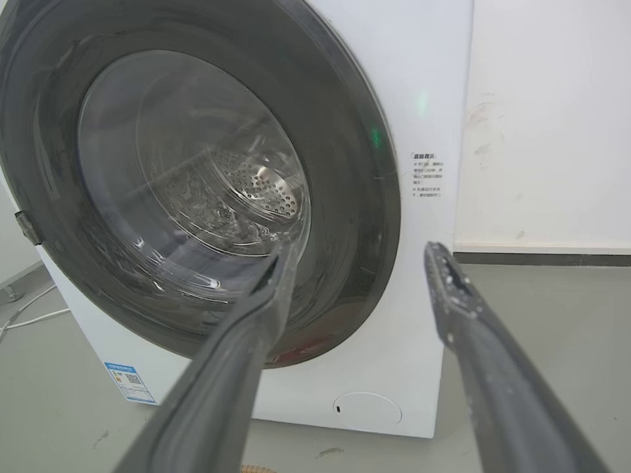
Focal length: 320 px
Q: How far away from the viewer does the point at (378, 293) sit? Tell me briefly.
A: Somewhere near 0.338 m.
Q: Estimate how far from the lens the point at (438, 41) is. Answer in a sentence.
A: The camera is 0.263 m from the point at (438, 41).
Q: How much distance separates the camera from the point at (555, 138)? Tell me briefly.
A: Approximately 0.744 m.
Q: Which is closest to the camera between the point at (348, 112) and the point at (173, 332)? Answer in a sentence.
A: The point at (348, 112) sits closer.
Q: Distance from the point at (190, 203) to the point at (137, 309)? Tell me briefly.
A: About 0.170 m.
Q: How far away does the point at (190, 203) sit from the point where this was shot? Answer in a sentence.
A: I'd say 0.498 m.
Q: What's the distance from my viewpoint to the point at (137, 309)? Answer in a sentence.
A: The depth is 0.494 m.
